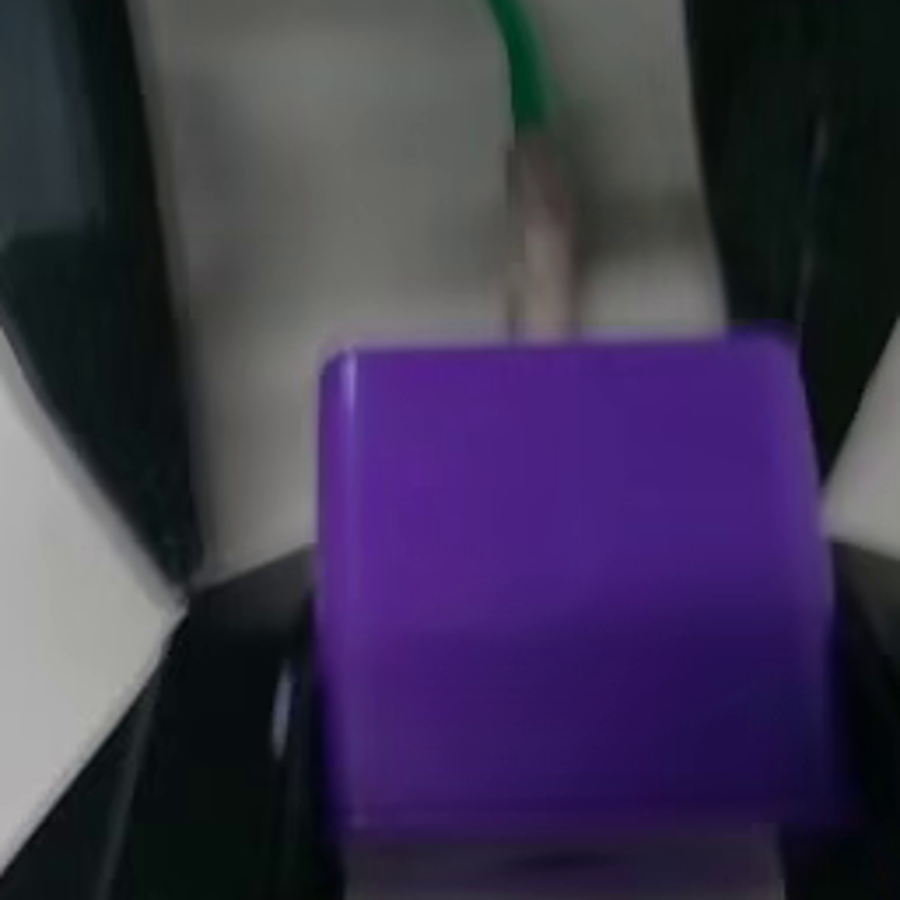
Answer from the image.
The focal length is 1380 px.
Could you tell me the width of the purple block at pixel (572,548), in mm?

27 millimetres.

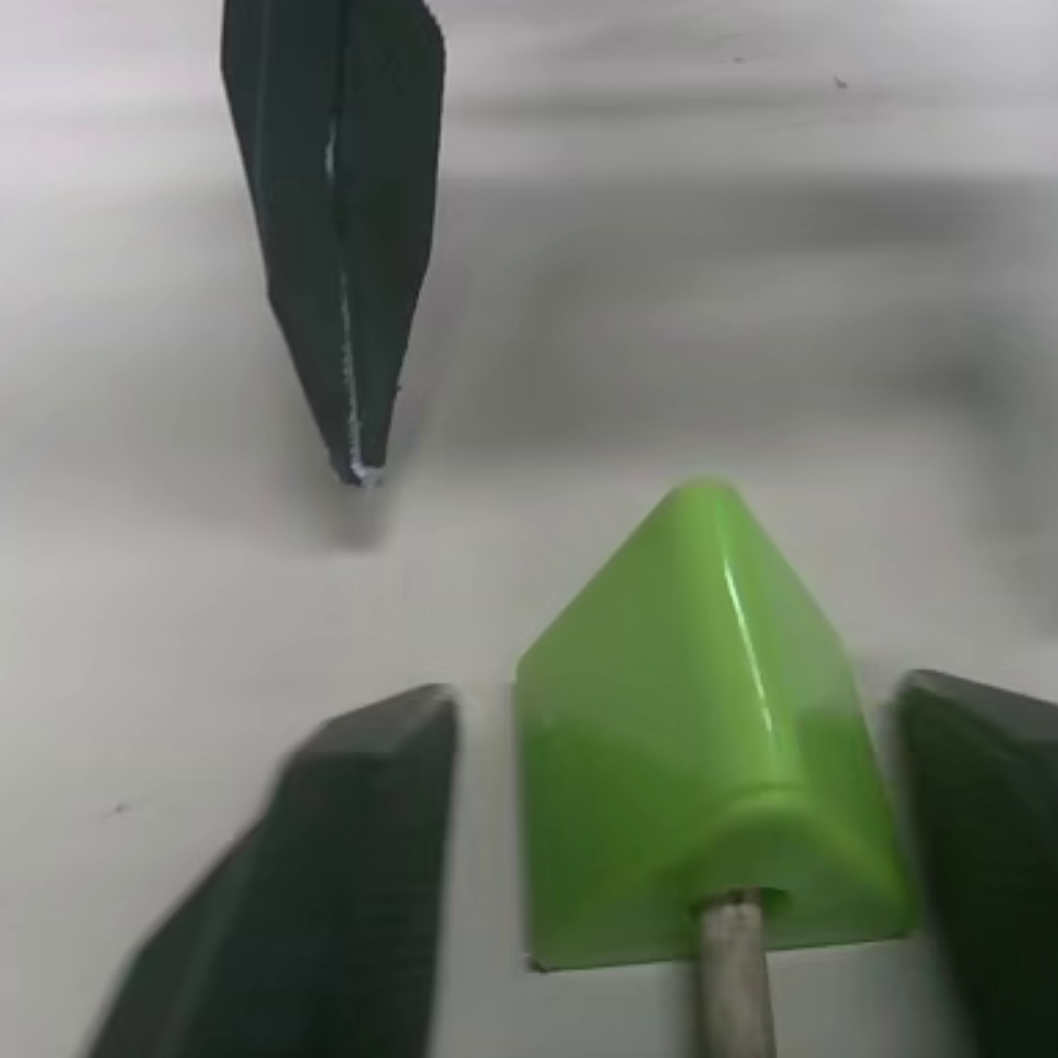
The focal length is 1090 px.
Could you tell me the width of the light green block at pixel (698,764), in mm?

30 millimetres.

